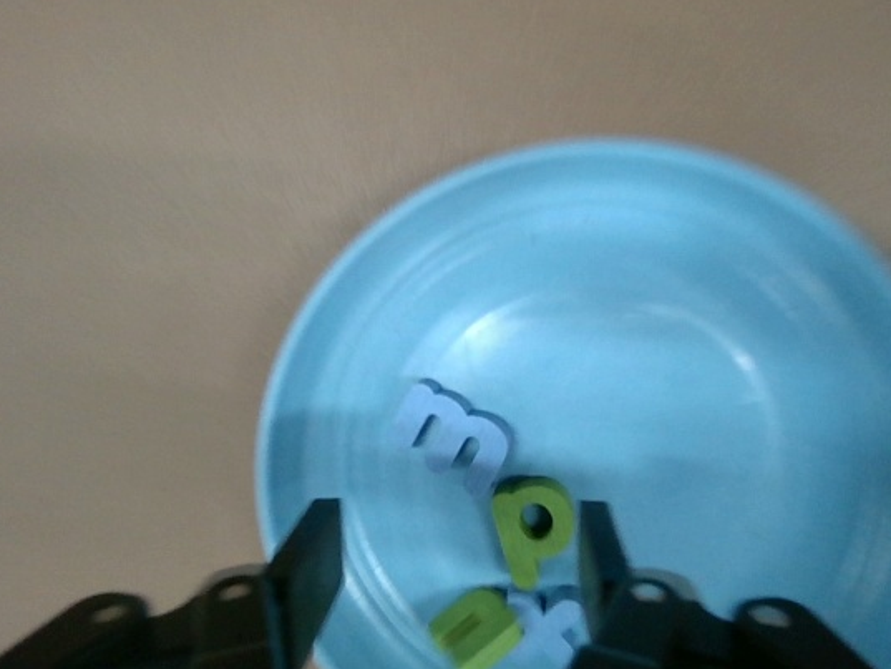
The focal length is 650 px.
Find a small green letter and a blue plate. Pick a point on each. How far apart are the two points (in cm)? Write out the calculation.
Small green letter: pixel (477, 628), depth ≈ 20.1 cm
Blue plate: pixel (697, 352), depth ≈ 19.8 cm
Gap across the image ≈ 11.0 cm
Depth gap = 20.1 - 19.8 = 0.3 cm
Distance = sqrt(gap across the image^2 + depth gap^2) = sqrt(11.0^2 + 0.3^2) = 11.0 cm
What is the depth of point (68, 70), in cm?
21.4
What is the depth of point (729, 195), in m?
0.179
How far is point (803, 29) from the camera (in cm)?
19.2
